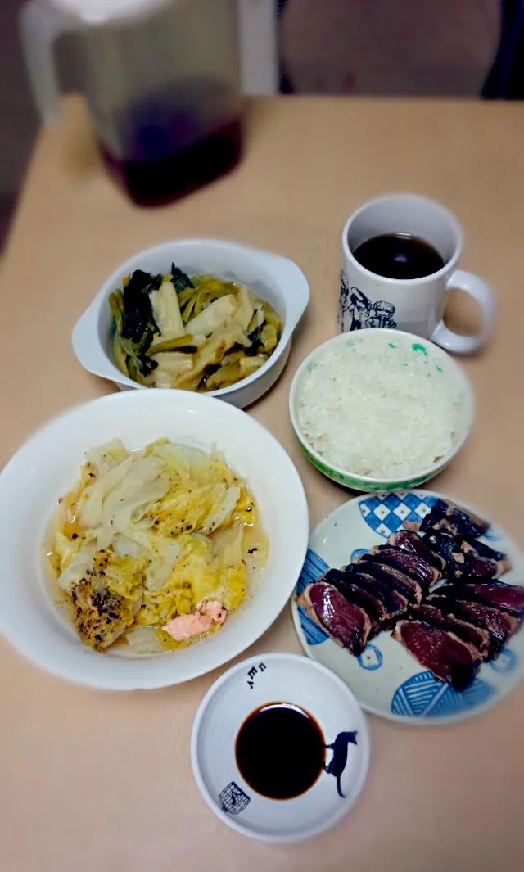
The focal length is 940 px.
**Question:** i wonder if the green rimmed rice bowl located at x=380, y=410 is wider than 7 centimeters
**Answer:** yes

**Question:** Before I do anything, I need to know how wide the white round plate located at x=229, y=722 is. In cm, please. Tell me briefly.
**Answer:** 10 centimeters wide.

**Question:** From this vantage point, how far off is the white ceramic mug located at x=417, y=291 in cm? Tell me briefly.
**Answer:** Roughly 59 centimeters.

